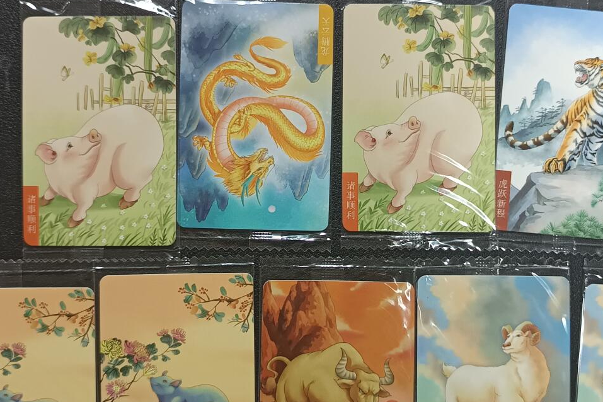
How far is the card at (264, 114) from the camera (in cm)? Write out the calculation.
Endpoints: (257, 2), (251, 230)
Actual size ≈ 8.8 cm
Size in pixels = √((257 - 251)² + (230 - 2)²) = 228 px
Focal length ≈ 790 px
Distance from the camera = focal length · actual size / size in pixels = 790 · 8.8 / 228 = 30.5 cm
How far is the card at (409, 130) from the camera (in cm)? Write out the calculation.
Endpoints: (419, 0), (418, 233)
Actual size ≈ 9.1 cm
Size in pixels = √((419 - 418)² + (233 - 0)²) = 233 px
Distance from the camera = focal length · actual size / size in pixels = 790 · 9.1 / 233 = 30.9 cm
